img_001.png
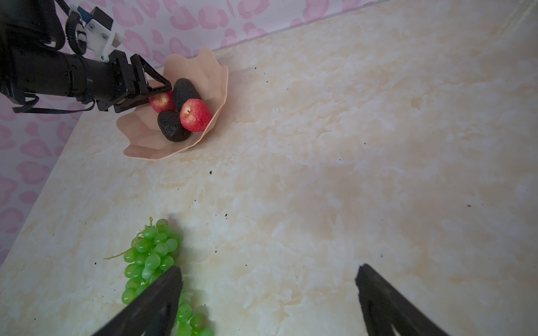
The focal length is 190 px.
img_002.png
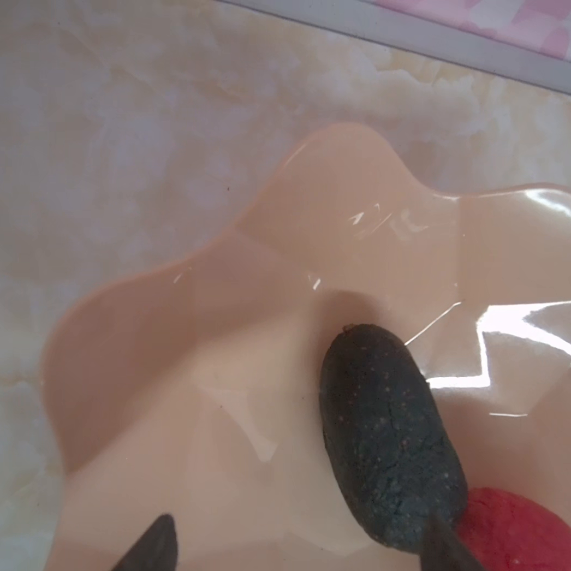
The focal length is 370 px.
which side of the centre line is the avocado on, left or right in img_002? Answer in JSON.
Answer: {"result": "right"}
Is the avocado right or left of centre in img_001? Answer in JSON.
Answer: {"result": "left"}
